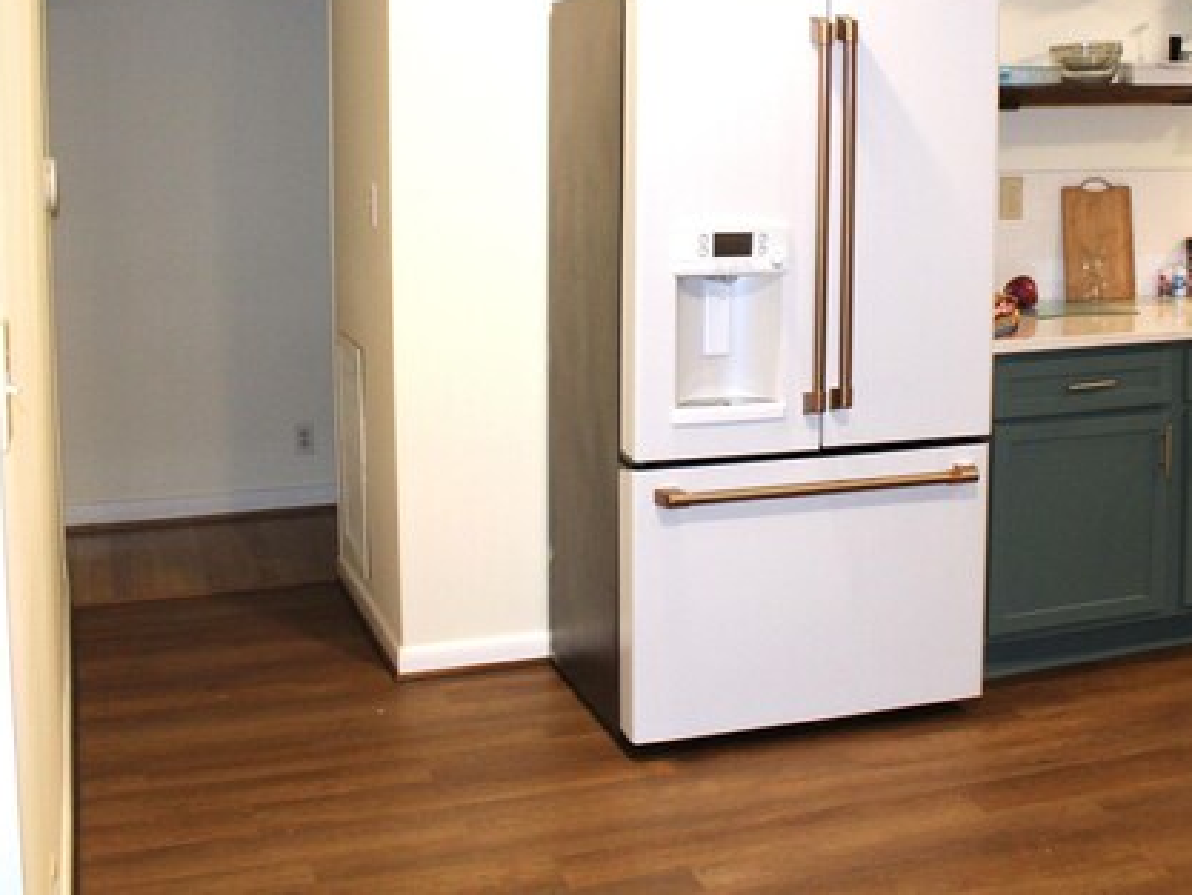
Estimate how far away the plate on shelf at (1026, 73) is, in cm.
497.7
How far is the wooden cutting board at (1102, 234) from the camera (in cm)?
522.7
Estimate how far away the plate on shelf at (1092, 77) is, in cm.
496.9
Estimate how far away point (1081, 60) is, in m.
4.961
